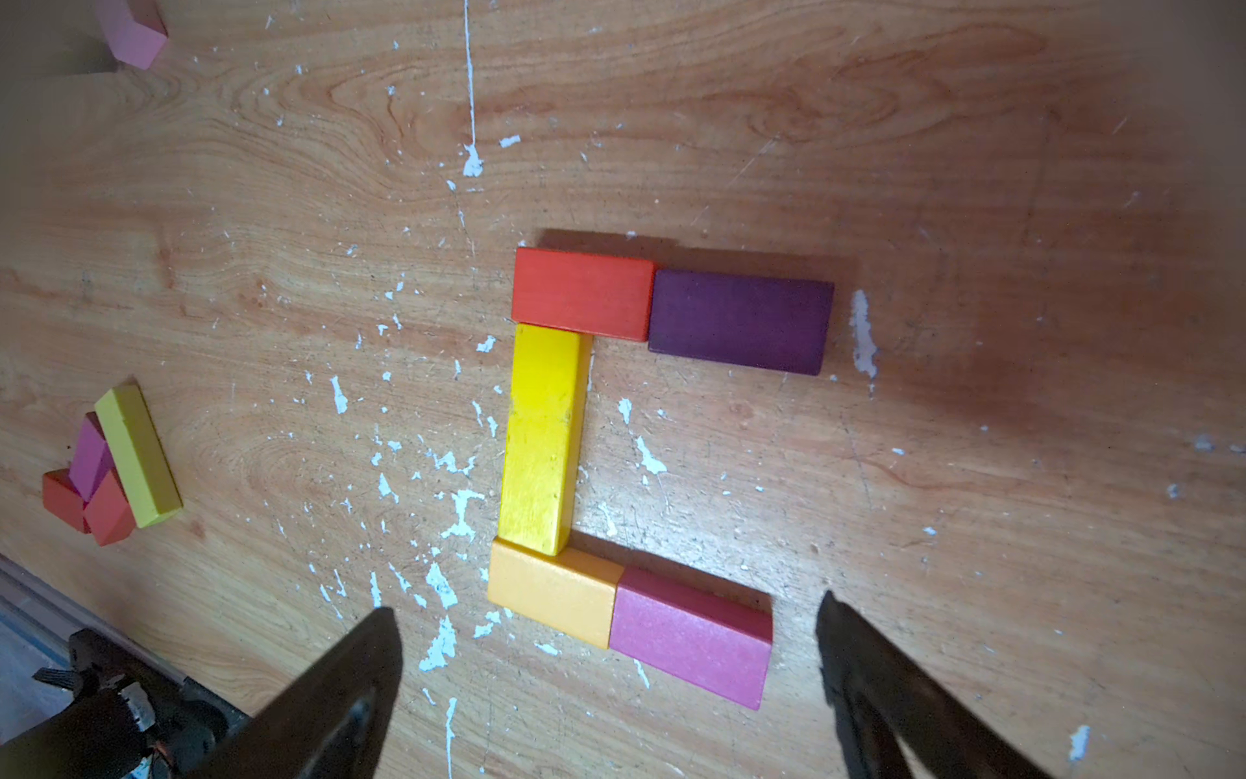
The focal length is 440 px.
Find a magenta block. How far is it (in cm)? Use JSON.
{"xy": [93, 458], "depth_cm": 31.6}
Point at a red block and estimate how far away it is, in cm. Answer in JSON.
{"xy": [581, 293], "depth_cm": 17.0}
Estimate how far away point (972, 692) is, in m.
0.15
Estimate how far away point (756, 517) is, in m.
0.17
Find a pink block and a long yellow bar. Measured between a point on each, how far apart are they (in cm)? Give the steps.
Pink block: pixel (681, 628), depth ≈ 17.0 cm
Long yellow bar: pixel (551, 352), depth ≈ 17.8 cm
Gap in the image plane ≈ 11.3 cm
Depth gap = 17.8 − 17.0 = 0.8 cm
Distance = √(gap in the image plane² + depth gap²) = √(11.3² + 0.8²) = 11.3 cm
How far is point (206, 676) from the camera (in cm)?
32.0
